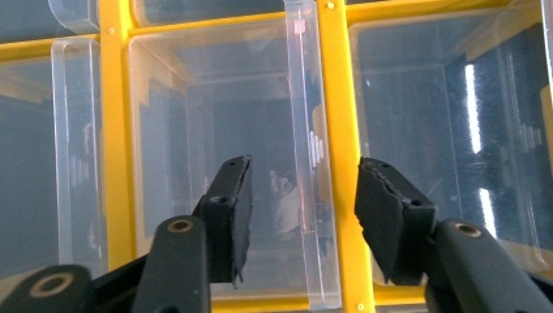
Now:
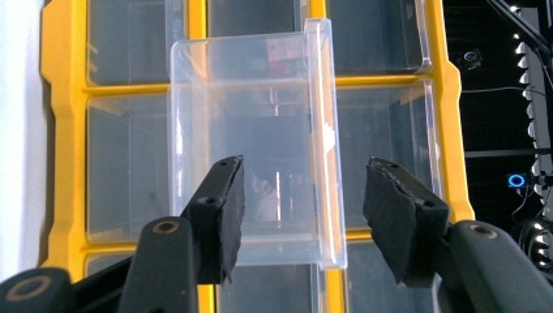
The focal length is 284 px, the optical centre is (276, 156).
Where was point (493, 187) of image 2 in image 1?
out of view
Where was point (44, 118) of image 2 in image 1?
out of view
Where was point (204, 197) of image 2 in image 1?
on the gripper
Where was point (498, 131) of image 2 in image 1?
out of view
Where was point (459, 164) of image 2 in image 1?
out of view
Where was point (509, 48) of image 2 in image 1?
out of view
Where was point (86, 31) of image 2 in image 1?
out of view
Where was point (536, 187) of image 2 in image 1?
out of view
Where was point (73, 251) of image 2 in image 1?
out of view
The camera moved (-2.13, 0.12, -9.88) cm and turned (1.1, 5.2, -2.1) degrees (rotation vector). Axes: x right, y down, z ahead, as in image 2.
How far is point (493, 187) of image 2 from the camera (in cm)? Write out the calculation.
Match in image 1: out of view, so can't triangulate
Estimated depth ≈ 117.5 cm
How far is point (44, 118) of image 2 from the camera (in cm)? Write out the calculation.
Match in image 1: out of view, so can't triangulate
Estimated depth ≈ 20.9 cm
